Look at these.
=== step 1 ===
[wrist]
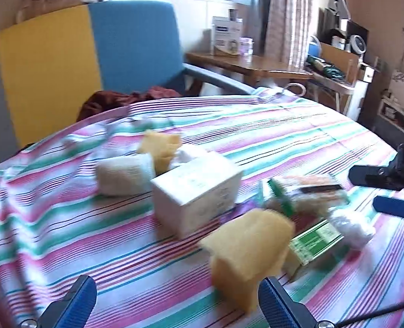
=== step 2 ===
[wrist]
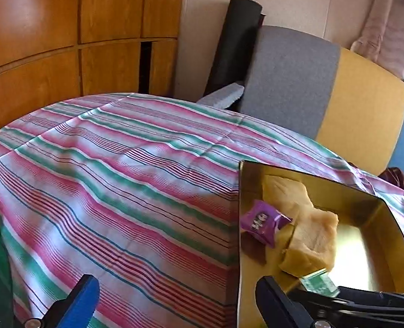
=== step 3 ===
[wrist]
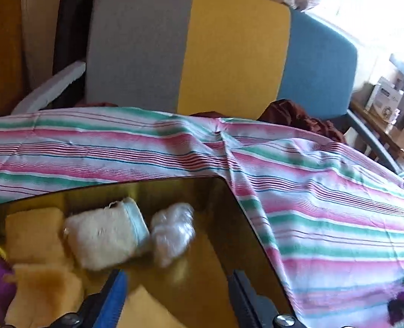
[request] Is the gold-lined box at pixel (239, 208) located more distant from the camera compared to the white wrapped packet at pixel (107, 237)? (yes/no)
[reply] yes
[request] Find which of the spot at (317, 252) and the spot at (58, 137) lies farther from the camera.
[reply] the spot at (58, 137)
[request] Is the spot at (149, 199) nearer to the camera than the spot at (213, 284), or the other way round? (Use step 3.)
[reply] the spot at (213, 284)
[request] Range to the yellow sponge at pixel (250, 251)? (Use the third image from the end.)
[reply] 14.1 centimetres
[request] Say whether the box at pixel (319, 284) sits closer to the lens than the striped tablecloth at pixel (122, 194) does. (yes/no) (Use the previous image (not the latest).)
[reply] yes
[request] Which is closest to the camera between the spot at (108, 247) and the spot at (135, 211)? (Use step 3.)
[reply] the spot at (108, 247)
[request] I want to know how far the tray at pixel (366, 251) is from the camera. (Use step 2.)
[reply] 27.3 centimetres
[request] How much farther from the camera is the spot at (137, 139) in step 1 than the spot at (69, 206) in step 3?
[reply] 20.1 centimetres
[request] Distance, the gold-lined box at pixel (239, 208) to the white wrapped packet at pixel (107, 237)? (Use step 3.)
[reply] 11.9 centimetres
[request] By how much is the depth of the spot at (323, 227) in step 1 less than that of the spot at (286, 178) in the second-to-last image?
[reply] 9.7 centimetres
